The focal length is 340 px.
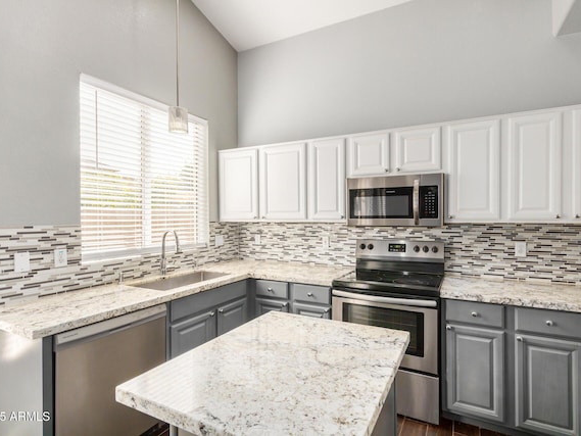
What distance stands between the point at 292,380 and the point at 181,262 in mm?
2454

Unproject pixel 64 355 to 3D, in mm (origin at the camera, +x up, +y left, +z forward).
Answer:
(-692, 1130, 1758)

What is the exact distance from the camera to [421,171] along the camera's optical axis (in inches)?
105

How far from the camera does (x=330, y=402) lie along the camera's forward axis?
0.91 m

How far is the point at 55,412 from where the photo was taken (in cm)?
173

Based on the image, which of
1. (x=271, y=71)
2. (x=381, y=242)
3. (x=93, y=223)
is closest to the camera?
(x=93, y=223)

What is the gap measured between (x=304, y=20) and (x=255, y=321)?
3.07 m

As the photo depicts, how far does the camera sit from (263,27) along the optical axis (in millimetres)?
3583

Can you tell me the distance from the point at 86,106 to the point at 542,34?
11.4 ft

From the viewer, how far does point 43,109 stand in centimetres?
224

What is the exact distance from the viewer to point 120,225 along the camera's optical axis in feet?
9.05

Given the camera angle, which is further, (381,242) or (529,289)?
(381,242)

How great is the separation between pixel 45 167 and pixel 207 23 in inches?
88.9

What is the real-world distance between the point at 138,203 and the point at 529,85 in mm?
3310

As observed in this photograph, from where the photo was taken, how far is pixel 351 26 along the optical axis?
334 centimetres

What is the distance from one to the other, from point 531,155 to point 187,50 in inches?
121

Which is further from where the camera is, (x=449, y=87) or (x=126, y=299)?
(x=449, y=87)

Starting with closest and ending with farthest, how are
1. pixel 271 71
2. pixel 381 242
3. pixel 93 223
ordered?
pixel 93 223, pixel 381 242, pixel 271 71

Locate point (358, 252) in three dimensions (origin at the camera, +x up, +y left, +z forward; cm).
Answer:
(-33, -65, 320)

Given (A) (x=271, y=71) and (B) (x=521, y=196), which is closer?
(B) (x=521, y=196)

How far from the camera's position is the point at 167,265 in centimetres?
312

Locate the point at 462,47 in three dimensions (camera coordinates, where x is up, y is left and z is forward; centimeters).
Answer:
(146, -147, 286)

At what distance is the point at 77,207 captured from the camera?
2431mm
